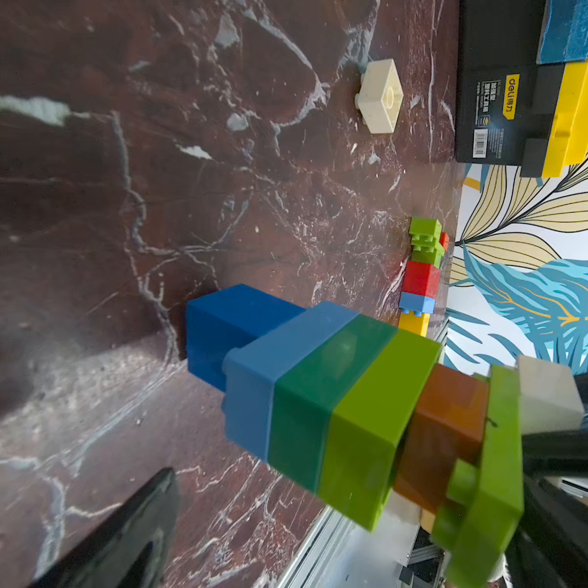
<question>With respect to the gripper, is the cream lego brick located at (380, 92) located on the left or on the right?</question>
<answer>right</answer>
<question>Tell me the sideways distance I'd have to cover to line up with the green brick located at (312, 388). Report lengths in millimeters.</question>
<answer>7 mm to the left</answer>
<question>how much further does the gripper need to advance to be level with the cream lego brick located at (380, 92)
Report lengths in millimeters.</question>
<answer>roughly 199 mm</answer>
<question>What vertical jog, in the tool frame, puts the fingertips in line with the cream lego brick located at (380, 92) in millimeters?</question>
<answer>101 mm up</answer>
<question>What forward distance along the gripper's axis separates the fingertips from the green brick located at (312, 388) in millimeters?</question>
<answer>roughly 10 mm</answer>
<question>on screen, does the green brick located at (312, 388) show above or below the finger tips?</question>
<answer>above</answer>
